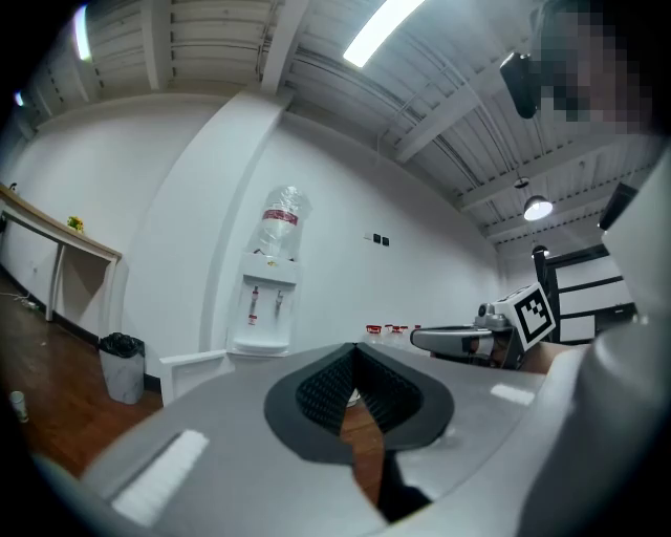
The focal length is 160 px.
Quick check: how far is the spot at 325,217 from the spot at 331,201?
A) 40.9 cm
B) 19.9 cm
B)
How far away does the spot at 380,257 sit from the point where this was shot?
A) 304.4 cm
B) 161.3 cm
B)
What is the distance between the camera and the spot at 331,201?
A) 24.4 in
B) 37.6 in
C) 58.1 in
C)
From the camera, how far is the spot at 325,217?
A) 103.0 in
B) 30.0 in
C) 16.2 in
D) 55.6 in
D)
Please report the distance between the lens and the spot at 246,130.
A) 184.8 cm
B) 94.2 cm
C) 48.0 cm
B)
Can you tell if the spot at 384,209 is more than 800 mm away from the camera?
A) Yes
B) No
A)
